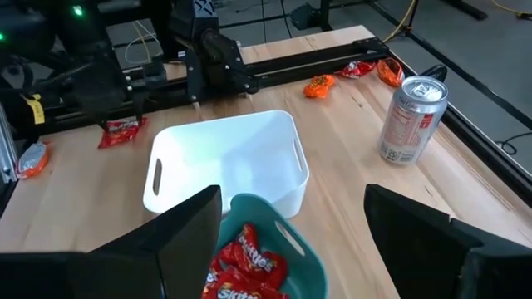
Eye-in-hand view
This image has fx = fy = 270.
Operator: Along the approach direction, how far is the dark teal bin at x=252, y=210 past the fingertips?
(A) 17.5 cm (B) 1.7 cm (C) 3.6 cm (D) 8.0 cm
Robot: (A) 17.5 cm
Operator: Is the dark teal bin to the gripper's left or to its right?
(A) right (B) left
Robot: (B) left
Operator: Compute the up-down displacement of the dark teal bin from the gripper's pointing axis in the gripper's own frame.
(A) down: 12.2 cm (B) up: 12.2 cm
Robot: (A) down: 12.2 cm
